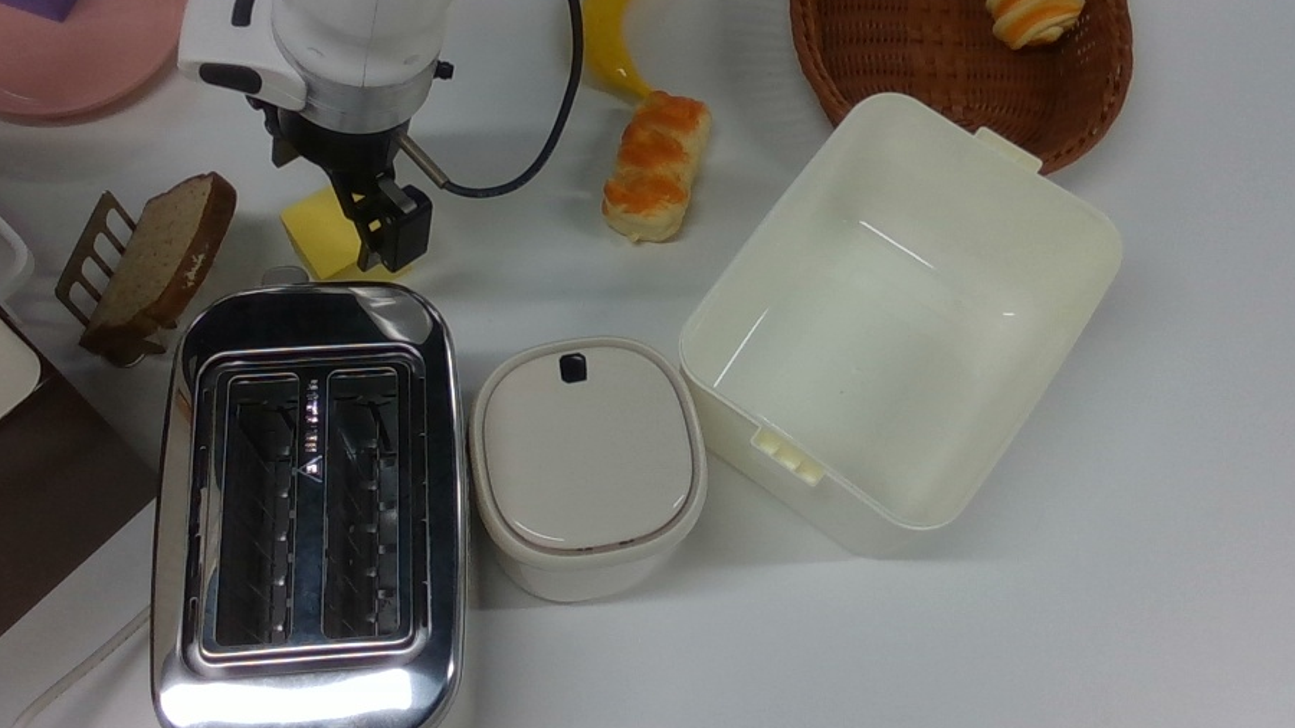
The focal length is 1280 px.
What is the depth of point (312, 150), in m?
0.708
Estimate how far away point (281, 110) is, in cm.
70.5
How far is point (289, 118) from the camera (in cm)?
70.0
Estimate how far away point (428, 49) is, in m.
0.640
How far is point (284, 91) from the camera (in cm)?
65.2
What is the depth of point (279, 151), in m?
0.826
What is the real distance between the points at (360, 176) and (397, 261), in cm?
6.0
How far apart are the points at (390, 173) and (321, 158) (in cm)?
5.0
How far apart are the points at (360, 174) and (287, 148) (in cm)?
12.1
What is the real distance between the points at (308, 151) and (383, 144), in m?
0.042
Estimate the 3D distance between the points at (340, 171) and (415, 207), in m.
0.049
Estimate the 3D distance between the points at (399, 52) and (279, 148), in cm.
22.6
